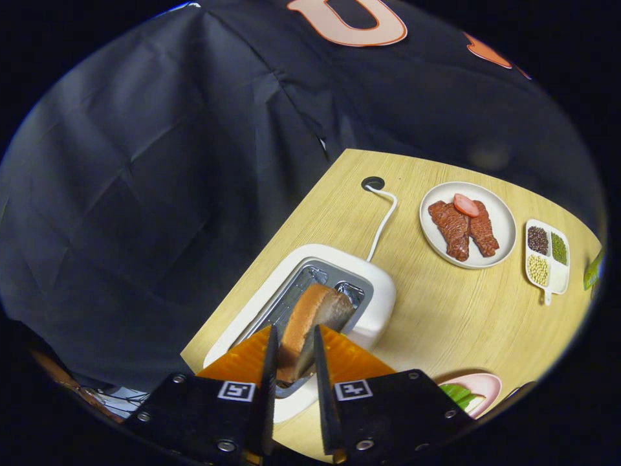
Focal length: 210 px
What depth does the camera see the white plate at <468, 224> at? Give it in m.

around 0.295 m

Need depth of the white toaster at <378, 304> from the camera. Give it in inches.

around 6.1 in

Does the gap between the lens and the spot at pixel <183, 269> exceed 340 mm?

yes

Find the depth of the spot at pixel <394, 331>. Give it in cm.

around 26.9 cm

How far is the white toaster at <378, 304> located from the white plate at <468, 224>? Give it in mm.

around 274 mm

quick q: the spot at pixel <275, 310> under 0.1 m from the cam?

no

